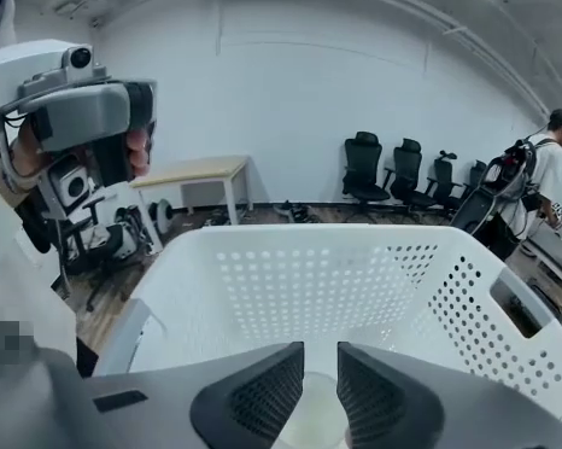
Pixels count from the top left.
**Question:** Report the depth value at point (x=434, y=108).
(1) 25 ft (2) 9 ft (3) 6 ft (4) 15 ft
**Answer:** 3

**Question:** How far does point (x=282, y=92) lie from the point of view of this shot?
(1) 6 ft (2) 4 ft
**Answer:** 1

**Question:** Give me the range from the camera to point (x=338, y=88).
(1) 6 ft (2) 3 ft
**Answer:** 1

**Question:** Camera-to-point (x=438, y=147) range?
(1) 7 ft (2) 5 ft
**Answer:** 1

